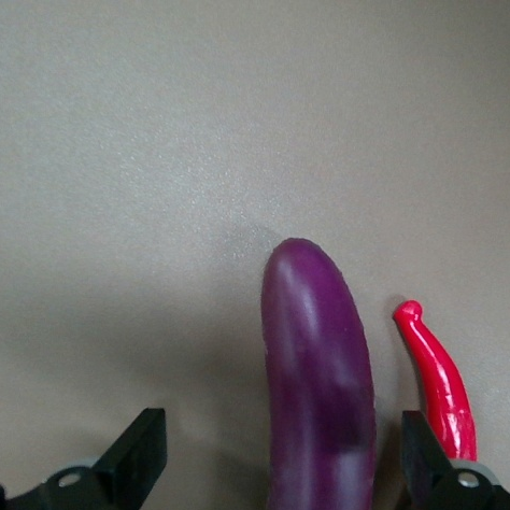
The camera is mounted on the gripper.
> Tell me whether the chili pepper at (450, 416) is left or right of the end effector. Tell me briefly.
In this image, the chili pepper at (450, 416) sits on the gripper's right.
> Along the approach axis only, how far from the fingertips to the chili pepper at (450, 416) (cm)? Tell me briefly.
The gripper's remaining advance to be level with the chili pepper at (450, 416) is 1.5cm.
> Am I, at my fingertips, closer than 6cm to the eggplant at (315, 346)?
yes
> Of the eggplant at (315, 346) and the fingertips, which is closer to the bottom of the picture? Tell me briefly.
The fingertips are closer to the bottom edge than the eggplant at (315, 346).
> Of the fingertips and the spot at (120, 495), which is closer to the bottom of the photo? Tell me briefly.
The spot at (120, 495) is nearer the bottom of the photo than the fingertips.
